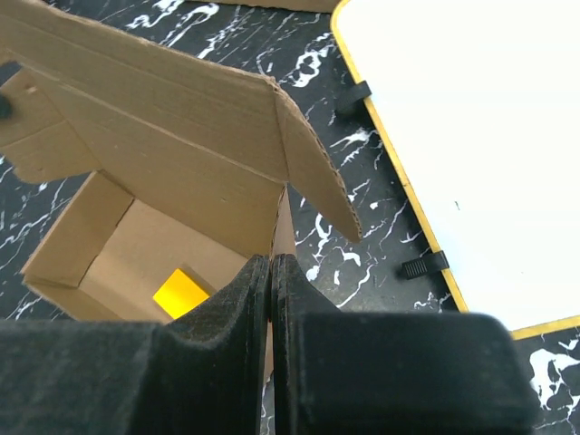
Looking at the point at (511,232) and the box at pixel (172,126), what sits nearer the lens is the box at pixel (172,126).
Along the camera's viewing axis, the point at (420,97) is 10.5 in out.
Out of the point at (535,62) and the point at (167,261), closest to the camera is the point at (535,62).
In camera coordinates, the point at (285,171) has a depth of 5.3 in.
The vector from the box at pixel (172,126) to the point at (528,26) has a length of 9.3 in.
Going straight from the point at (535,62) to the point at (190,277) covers 11.0 in.
